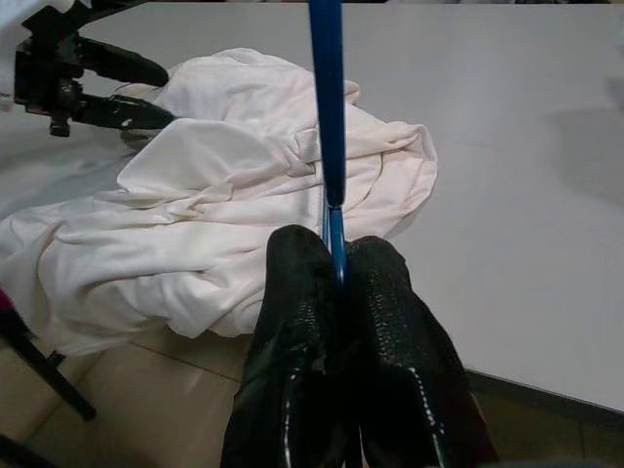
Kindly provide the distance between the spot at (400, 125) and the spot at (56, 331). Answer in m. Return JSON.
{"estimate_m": 0.283}
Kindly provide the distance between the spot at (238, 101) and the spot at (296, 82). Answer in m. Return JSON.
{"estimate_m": 0.064}
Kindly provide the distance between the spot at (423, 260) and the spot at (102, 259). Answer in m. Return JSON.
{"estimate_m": 0.175}
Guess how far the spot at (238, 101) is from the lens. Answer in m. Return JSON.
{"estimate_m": 0.302}
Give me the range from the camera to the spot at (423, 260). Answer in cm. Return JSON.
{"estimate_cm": 22.2}
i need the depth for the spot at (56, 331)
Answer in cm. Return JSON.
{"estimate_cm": 25.1}
